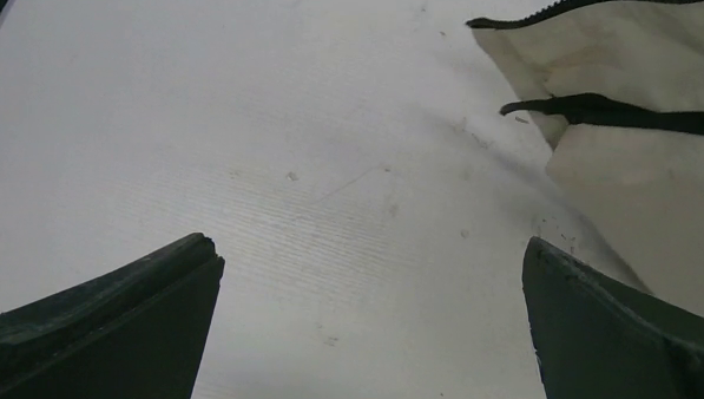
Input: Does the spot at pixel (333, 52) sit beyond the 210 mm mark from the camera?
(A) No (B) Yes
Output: B
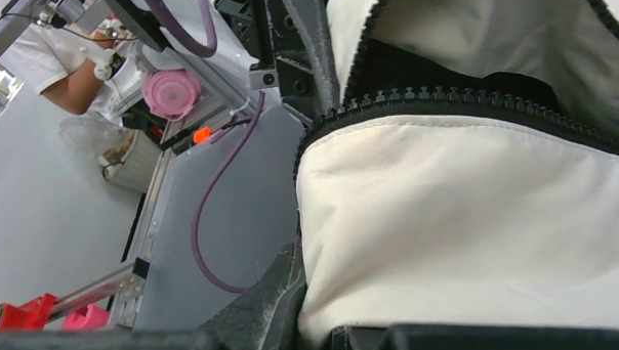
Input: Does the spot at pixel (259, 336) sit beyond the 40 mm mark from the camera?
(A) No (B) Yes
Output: B
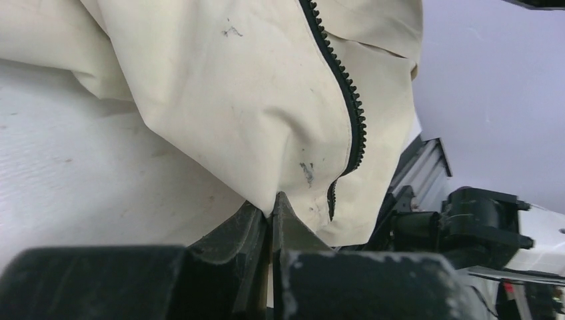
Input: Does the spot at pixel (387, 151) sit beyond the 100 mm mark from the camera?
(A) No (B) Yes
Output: B
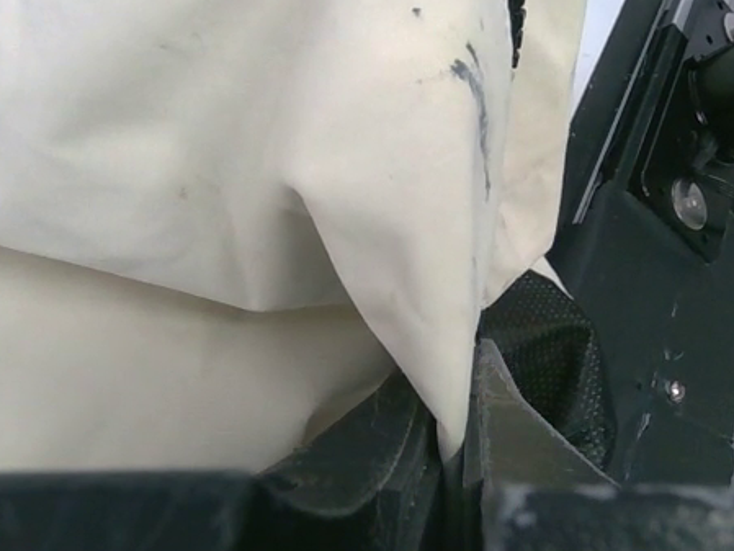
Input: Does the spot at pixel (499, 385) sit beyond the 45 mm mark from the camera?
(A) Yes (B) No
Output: A
